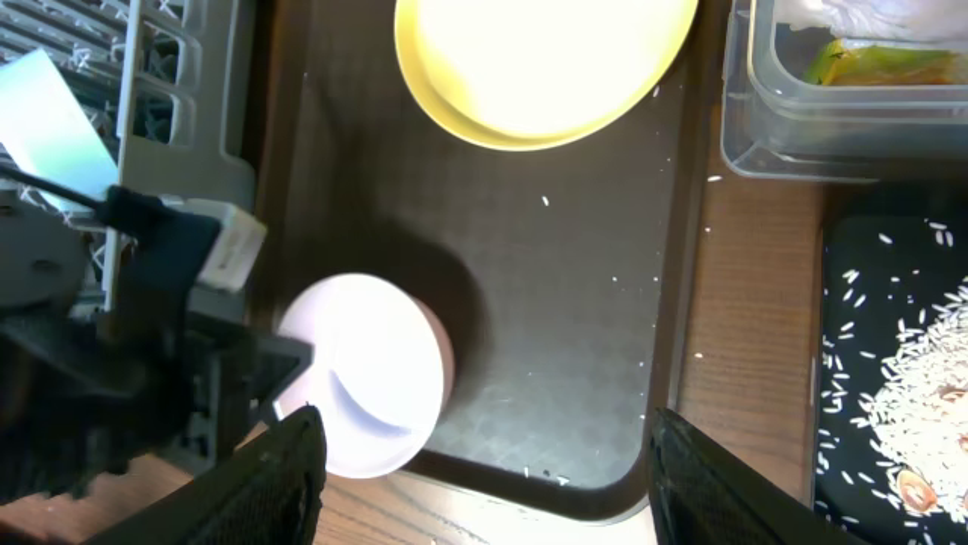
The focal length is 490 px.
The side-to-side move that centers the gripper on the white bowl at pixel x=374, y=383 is 2.9 inches to the left.
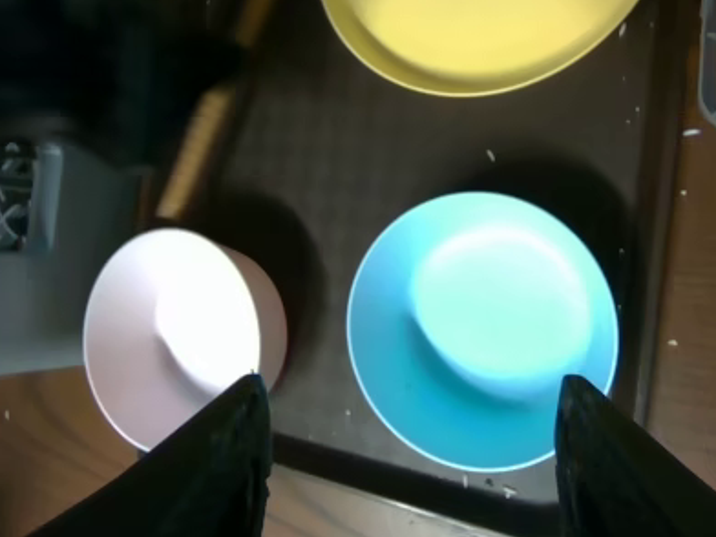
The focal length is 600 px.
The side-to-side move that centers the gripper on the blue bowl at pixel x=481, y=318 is 1.5 inches to the right.
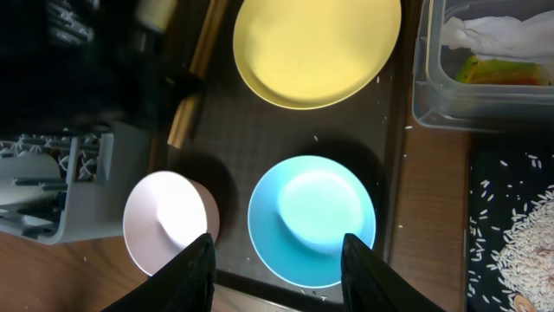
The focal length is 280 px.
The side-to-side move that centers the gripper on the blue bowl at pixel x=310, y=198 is 1.5 inches to the right.
